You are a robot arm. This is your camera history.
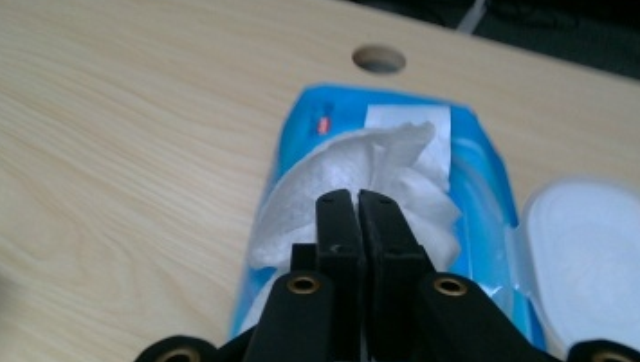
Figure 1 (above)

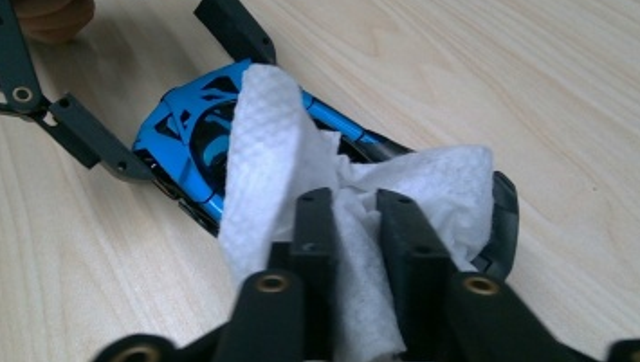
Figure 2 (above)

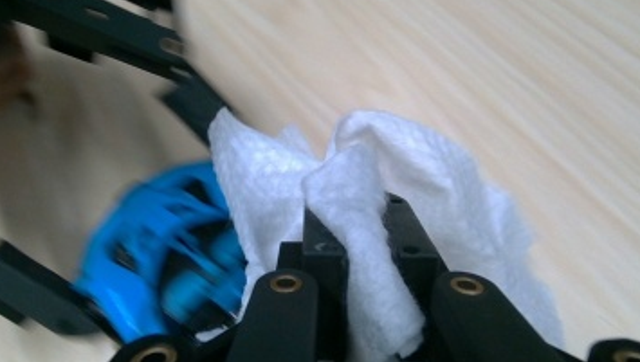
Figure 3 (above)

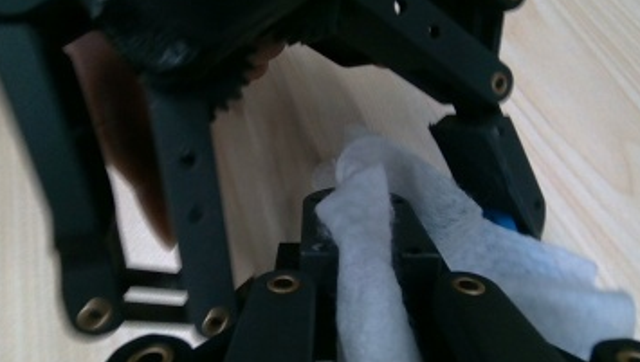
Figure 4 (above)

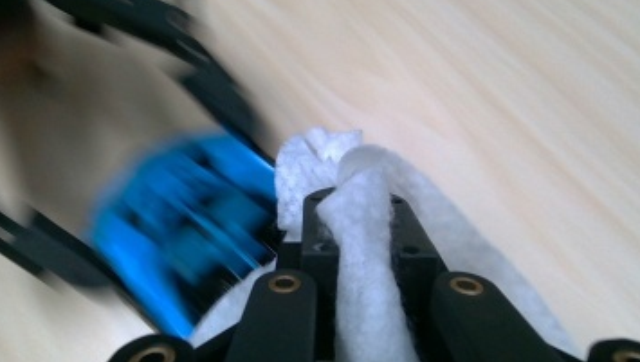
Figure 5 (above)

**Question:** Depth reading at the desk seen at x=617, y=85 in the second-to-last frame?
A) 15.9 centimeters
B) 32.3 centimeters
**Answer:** A

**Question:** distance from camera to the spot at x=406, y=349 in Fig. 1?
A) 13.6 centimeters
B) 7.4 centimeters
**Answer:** B

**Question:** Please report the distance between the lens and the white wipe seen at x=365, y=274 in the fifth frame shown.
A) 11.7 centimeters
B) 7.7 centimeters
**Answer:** B

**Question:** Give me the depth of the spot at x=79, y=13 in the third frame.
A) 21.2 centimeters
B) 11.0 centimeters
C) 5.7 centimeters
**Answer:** B

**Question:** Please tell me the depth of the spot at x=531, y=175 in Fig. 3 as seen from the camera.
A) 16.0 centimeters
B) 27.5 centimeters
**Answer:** A

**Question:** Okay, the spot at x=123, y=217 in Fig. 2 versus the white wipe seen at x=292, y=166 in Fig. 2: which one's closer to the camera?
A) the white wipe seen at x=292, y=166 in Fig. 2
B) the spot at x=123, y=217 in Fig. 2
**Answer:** A

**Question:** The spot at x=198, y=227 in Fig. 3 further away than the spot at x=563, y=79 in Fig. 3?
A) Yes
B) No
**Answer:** B

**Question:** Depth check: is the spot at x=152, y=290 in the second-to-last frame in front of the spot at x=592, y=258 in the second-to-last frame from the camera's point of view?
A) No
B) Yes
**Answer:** B

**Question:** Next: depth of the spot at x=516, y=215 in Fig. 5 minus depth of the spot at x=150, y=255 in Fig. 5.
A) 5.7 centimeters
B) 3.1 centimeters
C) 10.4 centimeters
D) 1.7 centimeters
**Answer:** B

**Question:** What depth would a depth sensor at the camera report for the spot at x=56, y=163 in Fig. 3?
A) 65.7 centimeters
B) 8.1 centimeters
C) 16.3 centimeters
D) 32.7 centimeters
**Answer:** C

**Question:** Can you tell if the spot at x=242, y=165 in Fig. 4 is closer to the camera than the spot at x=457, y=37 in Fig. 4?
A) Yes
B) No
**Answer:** B

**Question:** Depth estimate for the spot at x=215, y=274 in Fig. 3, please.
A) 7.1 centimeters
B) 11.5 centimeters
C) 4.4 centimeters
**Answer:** B

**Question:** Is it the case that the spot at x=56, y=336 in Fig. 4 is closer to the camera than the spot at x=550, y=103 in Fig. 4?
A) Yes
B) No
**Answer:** A

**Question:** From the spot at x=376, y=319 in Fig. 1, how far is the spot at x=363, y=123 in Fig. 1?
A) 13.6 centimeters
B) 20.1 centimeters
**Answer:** A

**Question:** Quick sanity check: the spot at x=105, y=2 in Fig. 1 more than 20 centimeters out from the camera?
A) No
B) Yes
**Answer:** B

